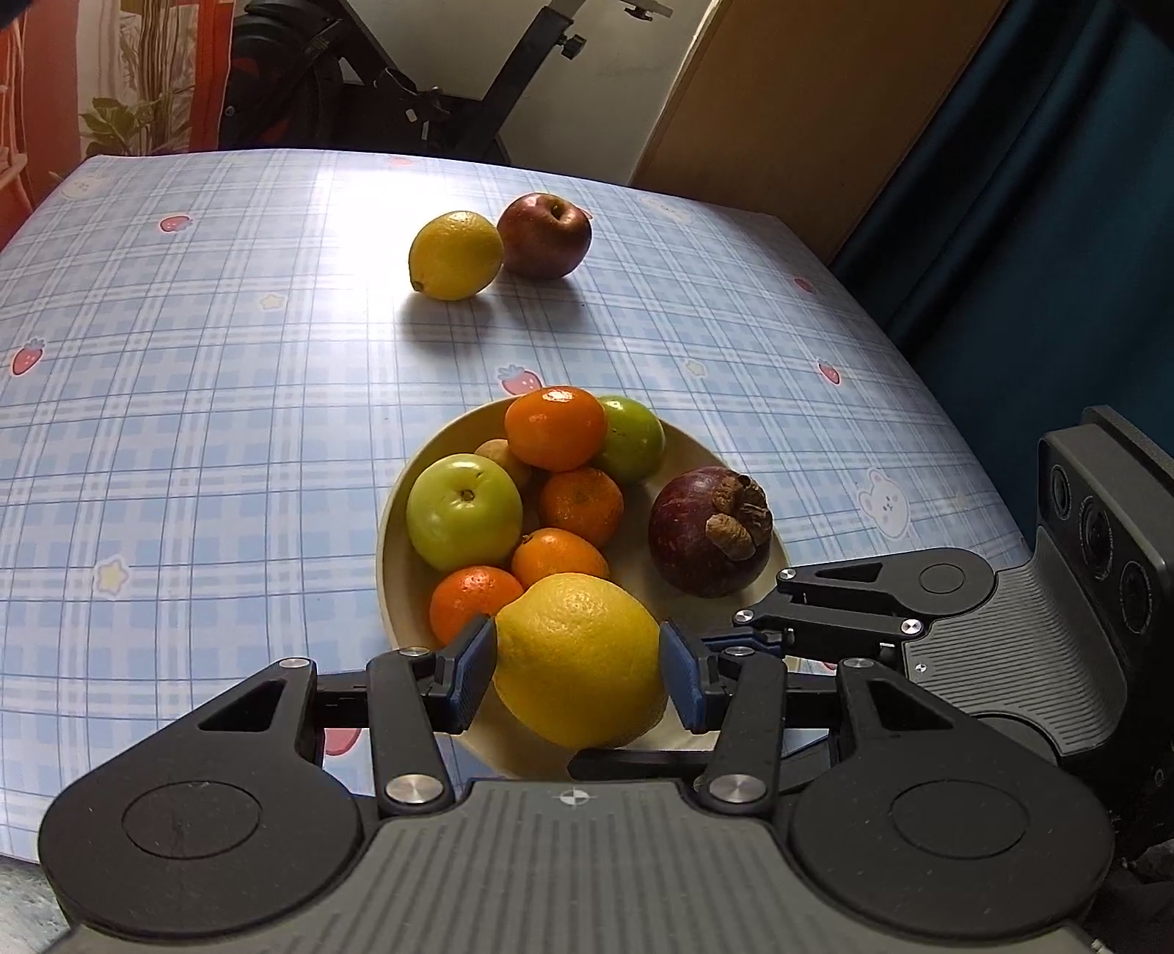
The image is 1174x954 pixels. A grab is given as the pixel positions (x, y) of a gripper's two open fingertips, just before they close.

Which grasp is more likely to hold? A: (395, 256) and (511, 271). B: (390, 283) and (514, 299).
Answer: A

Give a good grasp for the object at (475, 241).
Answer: [[391, 256], [515, 272]]

